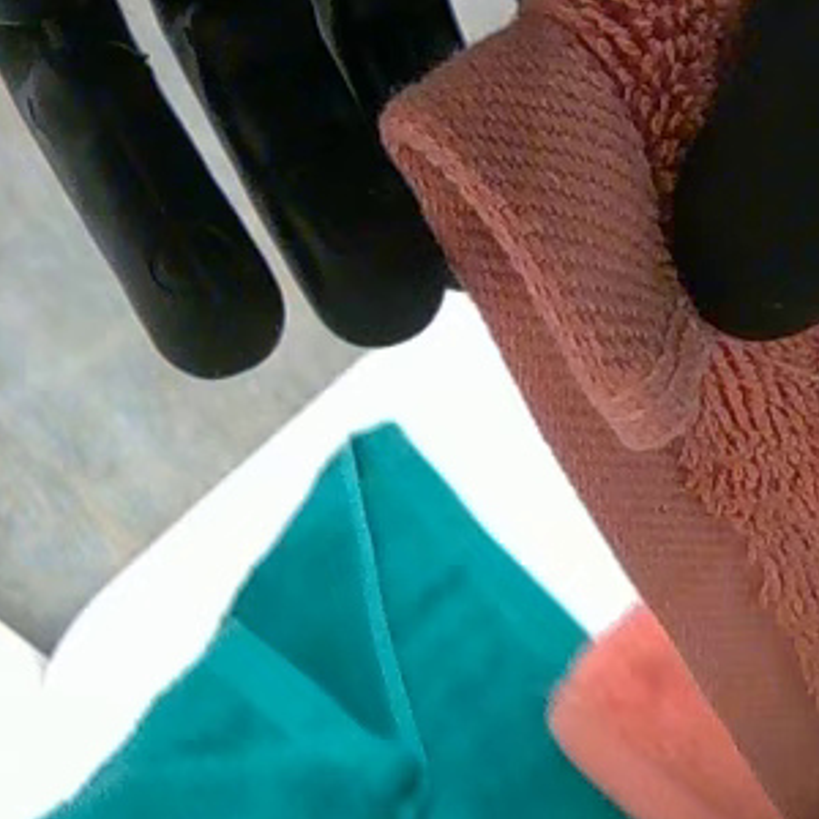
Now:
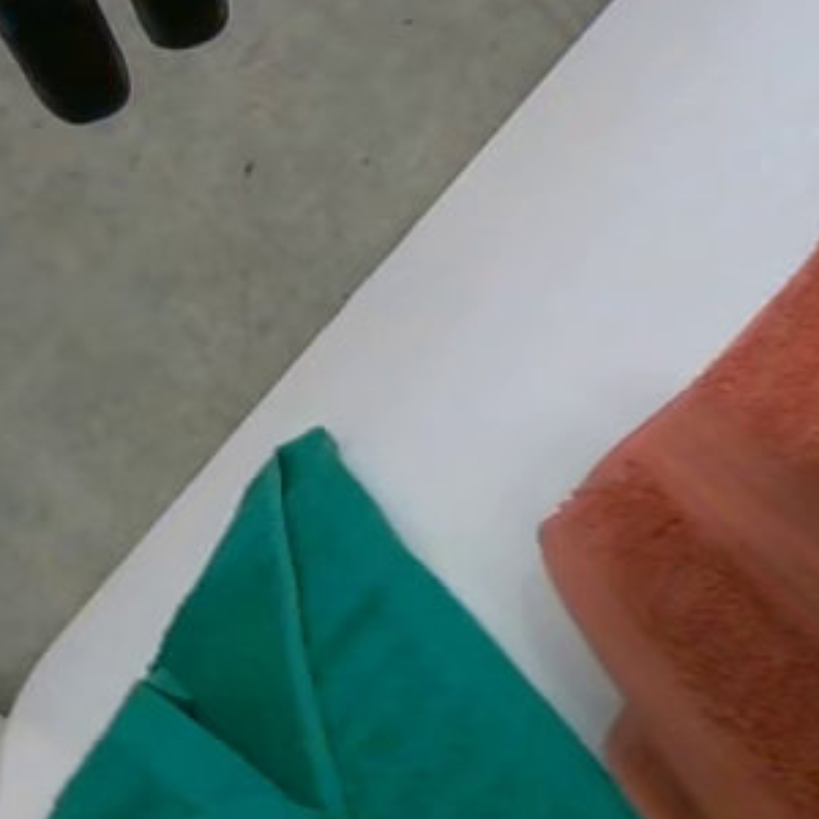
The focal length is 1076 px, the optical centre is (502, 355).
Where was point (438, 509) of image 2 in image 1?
[514, 502]
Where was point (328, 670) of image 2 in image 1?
[408, 631]
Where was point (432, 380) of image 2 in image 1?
[509, 388]
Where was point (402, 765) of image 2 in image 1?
[481, 717]
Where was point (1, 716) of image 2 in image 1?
[44, 654]
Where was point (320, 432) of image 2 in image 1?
[393, 427]
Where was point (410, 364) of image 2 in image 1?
[486, 372]
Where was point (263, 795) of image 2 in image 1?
[353, 729]
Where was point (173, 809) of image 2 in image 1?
[266, 733]
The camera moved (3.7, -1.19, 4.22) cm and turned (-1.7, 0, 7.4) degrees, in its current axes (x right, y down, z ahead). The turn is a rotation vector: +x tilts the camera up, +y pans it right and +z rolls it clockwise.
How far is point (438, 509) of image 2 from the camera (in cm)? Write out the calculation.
Match in image 1: (514, 502)
Lens distortion: small
Corrected for the turn = (514, 502) rotated by (1.7, 0, -7.4) degrees = (531, 467)
Disparity in x = 531 − 438 = 93 px
Pixels from centre = 531 − 502 = 29 px
Depth = (focal length × move right − pixels from centre × move ahead) ÷ disparity = (1076 × 3.7 − 29 × 4.22) ÷ 93 = (3981.2 − 122.38) ÷ 93 = 3858.82 ÷ 93 = 41.5 cm
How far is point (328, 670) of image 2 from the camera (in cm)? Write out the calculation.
Match in image 1: (408, 631)
Lens distortion: small
Corrected for the turn = (408, 631) rotated by (1.7, 0, -7.4) degrees = (443, 607)
Disparity in x = 443 − 328 = 115 px
Pixels from centre = 443 − 502 = -59 px
Depth = (focal length × move right − pixels from centre × move ahead) ÷ disparity = (1076 × 3.7 − (-59) × 4.22) ÷ 115 = (3981.2 − (-248.98)) ÷ 115 = 4230.18 ÷ 115 = 36.8 cm
